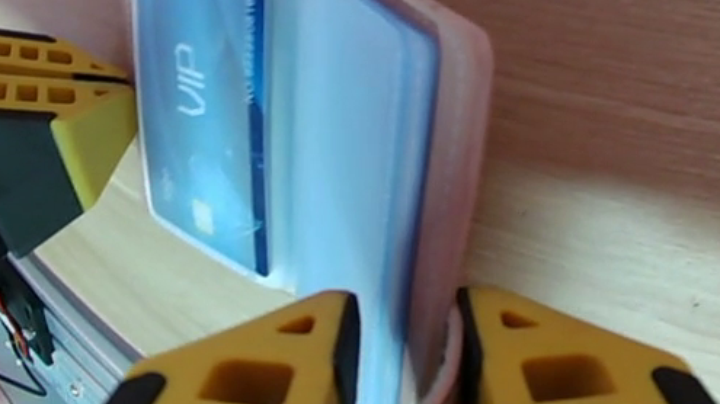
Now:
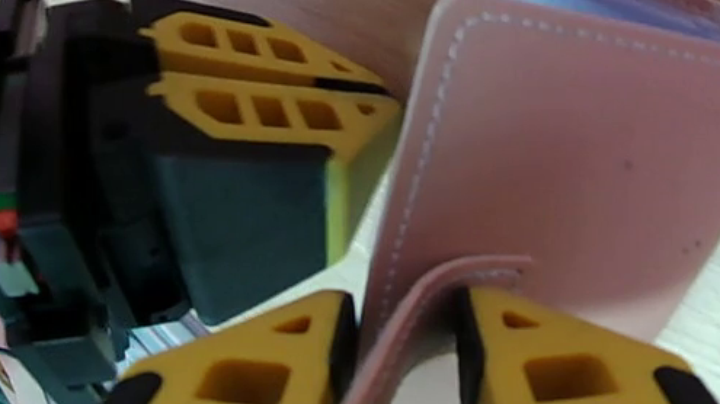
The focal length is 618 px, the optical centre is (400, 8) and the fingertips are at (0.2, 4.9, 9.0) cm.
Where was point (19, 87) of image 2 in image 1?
out of view
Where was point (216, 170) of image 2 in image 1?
out of view
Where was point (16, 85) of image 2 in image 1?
out of view
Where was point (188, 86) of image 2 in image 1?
out of view
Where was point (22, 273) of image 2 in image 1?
out of view
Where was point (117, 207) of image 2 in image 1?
out of view
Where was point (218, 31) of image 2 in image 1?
[14, 46]
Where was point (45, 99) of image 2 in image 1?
out of view
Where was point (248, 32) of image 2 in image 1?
[35, 46]
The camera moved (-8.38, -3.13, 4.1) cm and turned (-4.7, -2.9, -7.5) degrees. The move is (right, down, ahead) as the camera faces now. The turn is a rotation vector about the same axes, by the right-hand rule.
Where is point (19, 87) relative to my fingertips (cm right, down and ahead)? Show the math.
Match in image 1: out of view, so can't triangulate
Estimated depth: about 10.5 cm
Right of the camera: about -7.7 cm
Down from the camera: about 1.6 cm
Offset = (right, down, depth) - fingertips = (-7.7, 1.6, 10.5) - (0.2, 4.9, 9.0) = (-7.9, -3.3, 1.5) cm
If I closed now, would that point be between the fingertips? no
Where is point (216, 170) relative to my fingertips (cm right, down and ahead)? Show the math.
Match in image 1: out of view, so can't triangulate
Estimated depth: about 10.5 cm
Right of the camera: about -3.3 cm
Down from the camera: about 2.9 cm
Offset = (right, down, depth) - fingertips = (-3.3, 2.9, 10.5) - (0.2, 4.9, 9.0) = (-3.5, -2.0, 1.5) cm
If I closed now, would that point be between the fingertips? no
